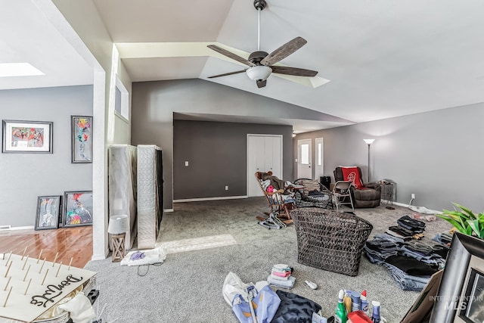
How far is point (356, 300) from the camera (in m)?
1.502
